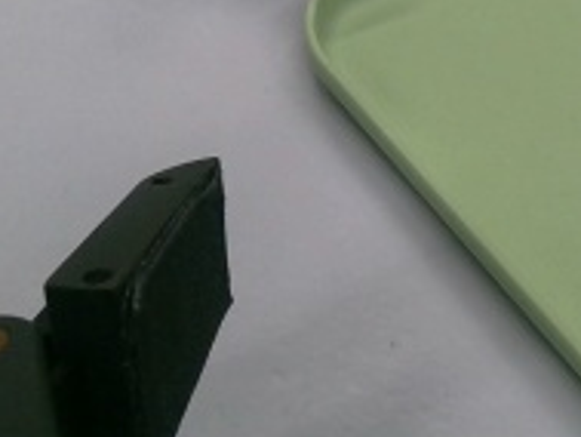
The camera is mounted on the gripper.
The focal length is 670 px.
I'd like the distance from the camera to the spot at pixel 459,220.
7.0 in
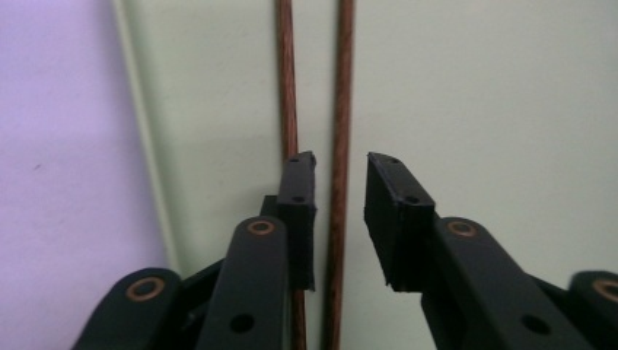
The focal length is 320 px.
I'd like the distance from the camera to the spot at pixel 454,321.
2.5 in
